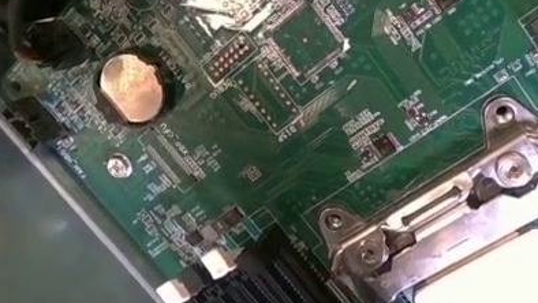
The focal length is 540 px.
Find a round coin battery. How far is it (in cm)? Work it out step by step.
Position in the image: (135, 83)
Edges: (114, 54), (158, 117)
Span in pixels = sqrt((158 - 114)**2 + (117 - 54)**2) = 77 px
Real span ~ 2.1 cm
Depth = focal length * real span / span in pixels = 540 * 2.1 / 77 = 14.7 cm
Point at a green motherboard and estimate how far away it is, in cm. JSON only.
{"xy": [299, 53], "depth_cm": 14.3}
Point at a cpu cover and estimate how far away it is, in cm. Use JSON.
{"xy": [477, 193], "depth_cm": 14.2}
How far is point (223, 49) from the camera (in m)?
0.147
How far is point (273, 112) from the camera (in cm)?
15.1
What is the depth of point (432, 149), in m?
0.145
